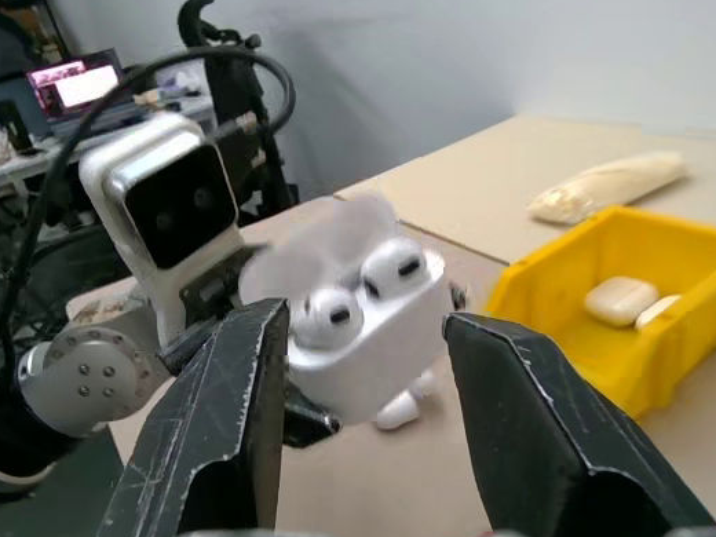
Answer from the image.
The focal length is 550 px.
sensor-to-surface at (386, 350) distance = 16.2 cm
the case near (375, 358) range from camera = 16.0 cm
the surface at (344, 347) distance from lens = 15.5 cm
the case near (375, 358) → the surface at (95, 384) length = 18.2 cm
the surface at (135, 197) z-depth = 18.8 cm
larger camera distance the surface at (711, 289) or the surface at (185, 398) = The surface at (711, 289)
